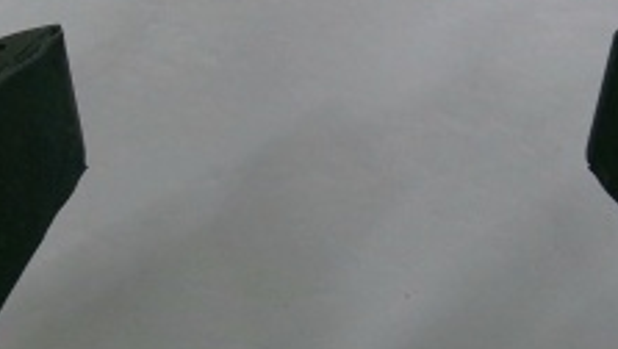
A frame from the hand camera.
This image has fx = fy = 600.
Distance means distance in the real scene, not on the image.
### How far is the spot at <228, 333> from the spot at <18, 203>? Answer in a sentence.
The spot at <228, 333> and the spot at <18, 203> sit about 6.2 cm from each other.

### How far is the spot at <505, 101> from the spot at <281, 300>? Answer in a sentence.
The spot at <505, 101> and the spot at <281, 300> sit about 6.9 cm from each other.

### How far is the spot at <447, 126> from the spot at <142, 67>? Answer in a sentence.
The spot at <447, 126> and the spot at <142, 67> sit about 7.4 cm from each other.

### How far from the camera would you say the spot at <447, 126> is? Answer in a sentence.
The depth of the spot at <447, 126> is 14.0 cm.

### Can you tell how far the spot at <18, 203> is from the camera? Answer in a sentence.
Along the camera's viewing axis, the spot at <18, 203> is 7.8 cm out.

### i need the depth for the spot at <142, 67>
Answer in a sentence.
The spot at <142, 67> appears at a camera distance of 14.3 cm.

